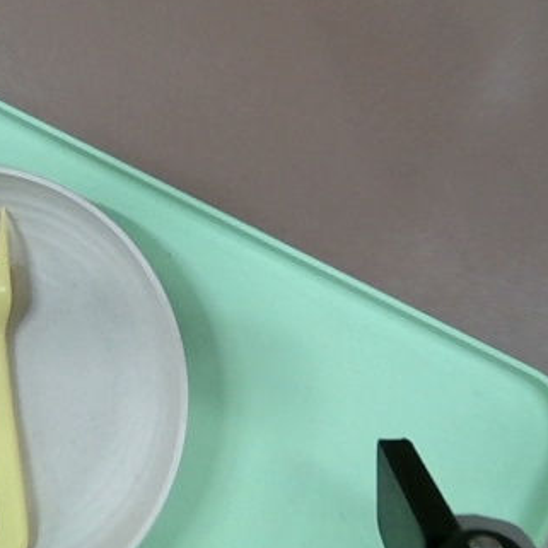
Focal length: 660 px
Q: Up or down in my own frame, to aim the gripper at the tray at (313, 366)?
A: Down
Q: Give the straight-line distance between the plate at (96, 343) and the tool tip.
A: About 0.142 metres
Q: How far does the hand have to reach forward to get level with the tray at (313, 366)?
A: About 0.129 metres
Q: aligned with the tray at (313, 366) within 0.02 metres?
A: No
